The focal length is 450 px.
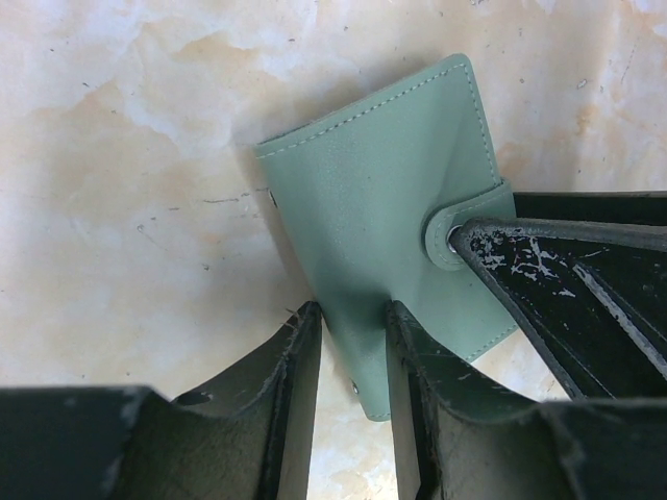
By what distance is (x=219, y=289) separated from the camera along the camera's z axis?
5.47 inches

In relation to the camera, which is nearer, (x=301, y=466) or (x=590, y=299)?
(x=301, y=466)

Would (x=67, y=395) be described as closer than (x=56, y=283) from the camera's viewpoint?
Yes

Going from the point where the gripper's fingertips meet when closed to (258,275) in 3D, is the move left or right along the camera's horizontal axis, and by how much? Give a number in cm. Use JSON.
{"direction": "left", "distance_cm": 2.9}

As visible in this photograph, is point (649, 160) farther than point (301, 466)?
Yes

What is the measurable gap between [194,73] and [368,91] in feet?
0.18

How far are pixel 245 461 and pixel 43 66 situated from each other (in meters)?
0.11

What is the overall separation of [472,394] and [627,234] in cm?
6.9

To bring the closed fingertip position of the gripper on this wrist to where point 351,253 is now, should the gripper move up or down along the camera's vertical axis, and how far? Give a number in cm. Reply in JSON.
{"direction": "up", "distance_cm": 1.8}

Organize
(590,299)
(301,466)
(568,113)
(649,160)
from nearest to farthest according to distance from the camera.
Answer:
1. (301,466)
2. (590,299)
3. (568,113)
4. (649,160)

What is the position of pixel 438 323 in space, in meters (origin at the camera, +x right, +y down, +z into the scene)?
(0.037, 0.026, 0.158)

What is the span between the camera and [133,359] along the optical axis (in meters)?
0.13

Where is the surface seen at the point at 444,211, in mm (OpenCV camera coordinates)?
(36, -12, 144)

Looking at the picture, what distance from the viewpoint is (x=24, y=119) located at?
0.363ft

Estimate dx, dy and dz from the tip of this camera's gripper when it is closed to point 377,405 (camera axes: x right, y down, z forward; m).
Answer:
(0.010, 0.036, 0.009)

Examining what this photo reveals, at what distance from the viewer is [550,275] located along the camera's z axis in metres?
0.12

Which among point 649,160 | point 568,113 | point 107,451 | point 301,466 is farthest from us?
point 649,160

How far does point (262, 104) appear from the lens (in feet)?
0.44

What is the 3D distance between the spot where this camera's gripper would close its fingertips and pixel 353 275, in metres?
0.01

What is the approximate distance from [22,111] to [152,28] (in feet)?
0.12

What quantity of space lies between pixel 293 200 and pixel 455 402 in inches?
3.08

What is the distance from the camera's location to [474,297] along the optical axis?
0.16 metres

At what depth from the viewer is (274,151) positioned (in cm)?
12.4

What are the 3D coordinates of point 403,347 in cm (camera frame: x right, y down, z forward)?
(1.6, 2.2, 10.0)

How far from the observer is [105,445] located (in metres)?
0.03

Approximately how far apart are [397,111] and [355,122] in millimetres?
14

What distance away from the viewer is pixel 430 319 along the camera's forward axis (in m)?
0.16
